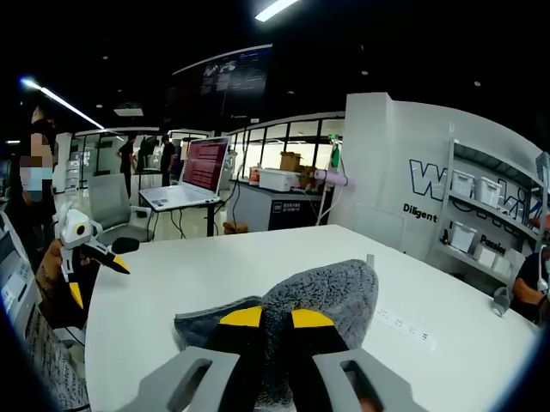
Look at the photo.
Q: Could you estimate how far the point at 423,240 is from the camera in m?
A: 1.79 meters.
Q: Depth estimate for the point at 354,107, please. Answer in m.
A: 2.21 meters.
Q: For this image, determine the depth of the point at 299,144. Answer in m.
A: 4.08 meters.
